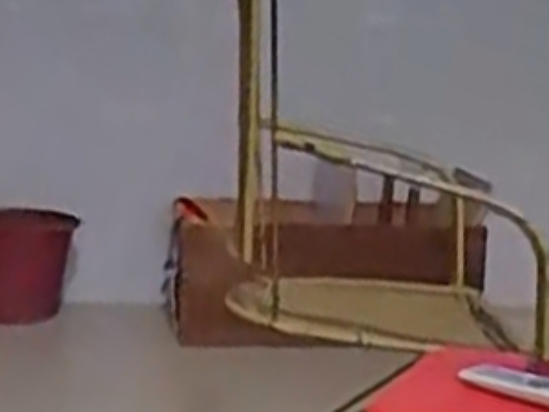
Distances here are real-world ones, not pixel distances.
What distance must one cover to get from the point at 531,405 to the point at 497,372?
0.042 meters

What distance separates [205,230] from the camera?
284.8 cm

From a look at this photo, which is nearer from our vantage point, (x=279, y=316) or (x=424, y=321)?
(x=279, y=316)

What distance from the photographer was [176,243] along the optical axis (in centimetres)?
291.5

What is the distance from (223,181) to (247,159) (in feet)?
4.004

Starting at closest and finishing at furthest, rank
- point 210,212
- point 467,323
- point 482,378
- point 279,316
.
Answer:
1. point 482,378
2. point 279,316
3. point 467,323
4. point 210,212

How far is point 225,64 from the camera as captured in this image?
2887mm

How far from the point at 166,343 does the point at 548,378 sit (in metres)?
1.823

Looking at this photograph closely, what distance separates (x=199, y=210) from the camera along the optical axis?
2883 millimetres

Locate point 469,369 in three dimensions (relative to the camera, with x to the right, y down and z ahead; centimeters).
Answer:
(18.3, 15.3, 116.0)

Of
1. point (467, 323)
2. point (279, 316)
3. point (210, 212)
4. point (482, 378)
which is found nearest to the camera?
point (482, 378)

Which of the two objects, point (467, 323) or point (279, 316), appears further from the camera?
point (467, 323)

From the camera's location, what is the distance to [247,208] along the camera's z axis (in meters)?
1.645

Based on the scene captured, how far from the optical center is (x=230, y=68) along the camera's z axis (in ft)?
9.497

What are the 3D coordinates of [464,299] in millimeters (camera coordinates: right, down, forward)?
(266, 132, 1733)

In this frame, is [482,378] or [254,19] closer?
[482,378]

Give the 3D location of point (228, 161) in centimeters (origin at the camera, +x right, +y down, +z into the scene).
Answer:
(-10.7, -10.5, 287.4)

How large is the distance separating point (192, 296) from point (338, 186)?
0.441 meters

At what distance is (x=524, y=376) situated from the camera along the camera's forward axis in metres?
1.126

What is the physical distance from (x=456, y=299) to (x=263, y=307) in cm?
34.7

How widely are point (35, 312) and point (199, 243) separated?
422mm

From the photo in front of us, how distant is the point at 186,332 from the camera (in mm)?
2883

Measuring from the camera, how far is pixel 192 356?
284.0 cm
